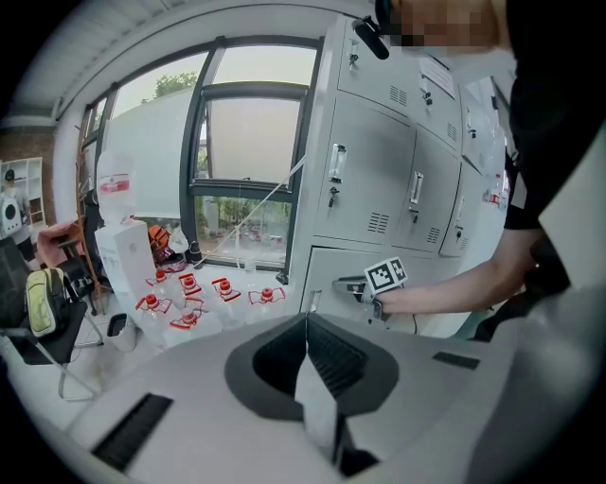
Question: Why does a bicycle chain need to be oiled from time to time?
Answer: Oil reduces friction and wear between the moving links and helps prevent rust.

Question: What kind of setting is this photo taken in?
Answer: An indoor room, like an office

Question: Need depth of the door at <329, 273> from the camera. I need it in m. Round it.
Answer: 0.48 m

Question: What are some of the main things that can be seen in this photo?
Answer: There are metal lockers, windows, large water bottles, a chair, a bag and a person's arm.

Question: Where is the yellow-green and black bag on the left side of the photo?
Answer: It is on the black chair.

